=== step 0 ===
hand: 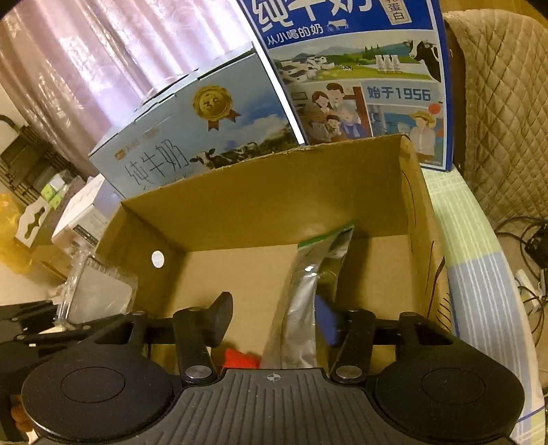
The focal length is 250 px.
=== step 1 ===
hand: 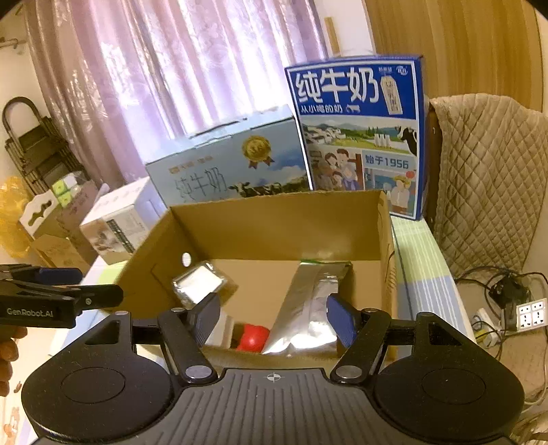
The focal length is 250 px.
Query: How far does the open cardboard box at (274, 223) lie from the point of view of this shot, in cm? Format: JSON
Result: {"value_cm": 36.8}
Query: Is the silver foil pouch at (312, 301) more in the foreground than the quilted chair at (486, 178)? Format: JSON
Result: {"value": true}
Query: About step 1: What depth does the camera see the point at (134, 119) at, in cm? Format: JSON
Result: {"value_cm": 123.5}
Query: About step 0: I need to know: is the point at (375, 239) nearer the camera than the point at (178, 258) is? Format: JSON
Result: {"value": true}
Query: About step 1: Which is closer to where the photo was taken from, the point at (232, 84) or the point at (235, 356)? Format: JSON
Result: {"value": "point at (235, 356)"}
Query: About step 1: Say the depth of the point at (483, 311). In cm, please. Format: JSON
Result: {"value_cm": 47.1}
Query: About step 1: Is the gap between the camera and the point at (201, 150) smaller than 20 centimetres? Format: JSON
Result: {"value": false}
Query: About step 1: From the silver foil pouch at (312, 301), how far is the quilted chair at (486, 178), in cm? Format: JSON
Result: {"value_cm": 47.1}
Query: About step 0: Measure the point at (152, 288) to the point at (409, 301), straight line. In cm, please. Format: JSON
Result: {"value_cm": 31.7}
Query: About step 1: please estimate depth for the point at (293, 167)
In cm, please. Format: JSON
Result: {"value_cm": 41.8}
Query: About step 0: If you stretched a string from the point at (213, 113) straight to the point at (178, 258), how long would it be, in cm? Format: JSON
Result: {"value_cm": 21.8}
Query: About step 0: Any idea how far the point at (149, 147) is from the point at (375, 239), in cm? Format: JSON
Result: {"value_cm": 29.6}
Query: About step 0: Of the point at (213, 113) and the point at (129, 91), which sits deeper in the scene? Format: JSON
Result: {"value": "point at (129, 91)"}
